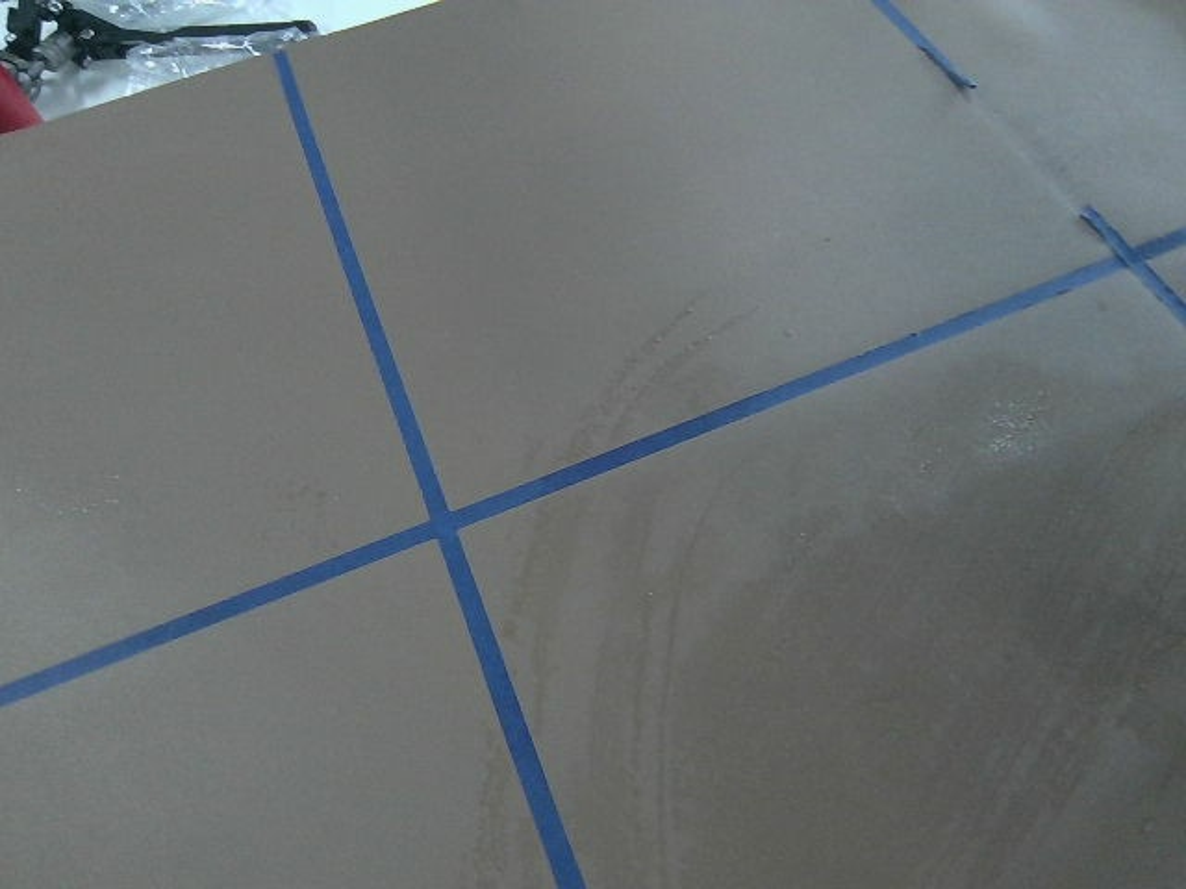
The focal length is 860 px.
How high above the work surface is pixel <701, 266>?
0.0 cm
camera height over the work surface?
38.0 cm
